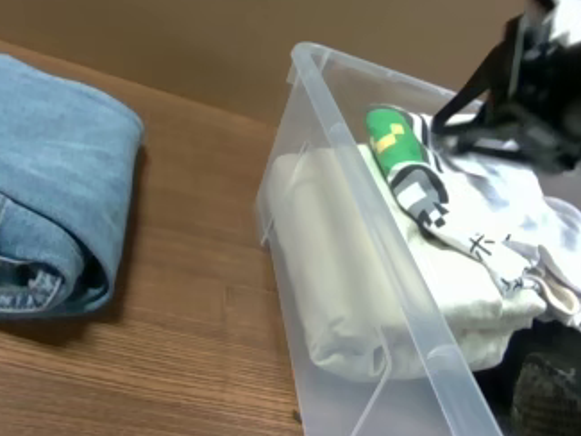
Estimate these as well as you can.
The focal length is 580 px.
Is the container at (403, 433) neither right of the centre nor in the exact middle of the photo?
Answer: No
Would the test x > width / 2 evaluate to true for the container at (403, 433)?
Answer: Yes
